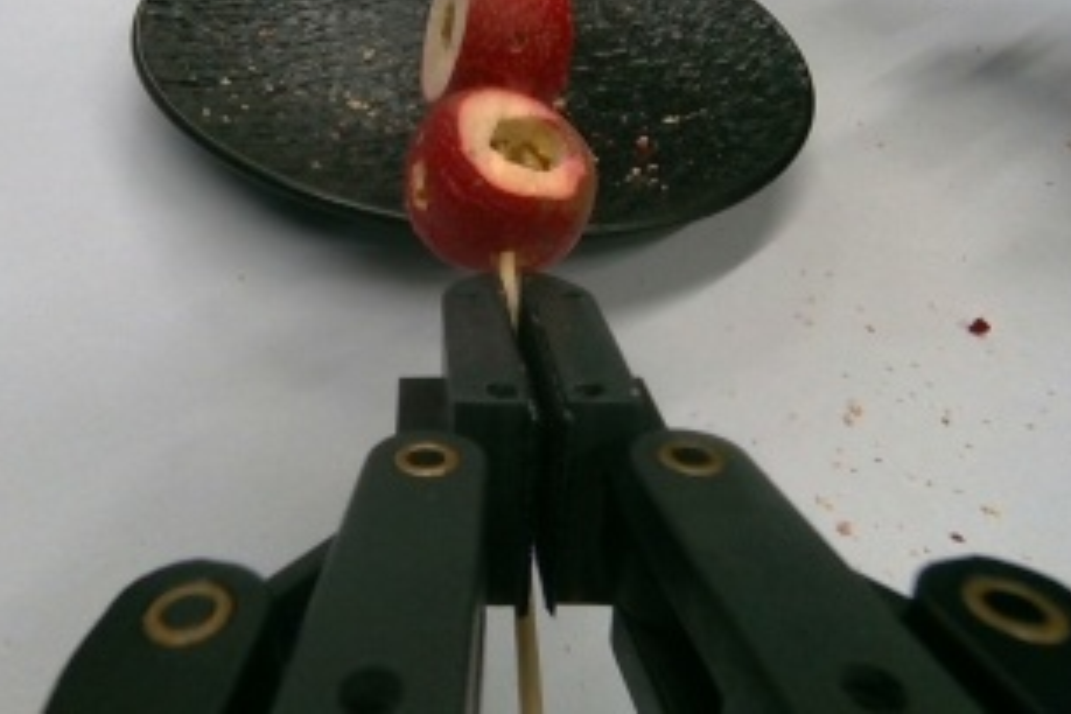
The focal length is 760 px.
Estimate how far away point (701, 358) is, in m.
0.18
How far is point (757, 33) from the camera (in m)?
0.26
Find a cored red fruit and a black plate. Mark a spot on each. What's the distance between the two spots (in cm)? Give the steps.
Cored red fruit: at (498, 162), depth ≈ 9.7 cm
Black plate: at (278, 29), depth ≈ 24.8 cm
Difference across the image ≈ 9.1 cm
Depth difference = 24.8 - 9.7 = 15.1 cm
Straight-line distance = √(difference across the image² + depth difference²) = √(9.1² + 15.1²) = 17.6 cm
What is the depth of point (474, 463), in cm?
6.8
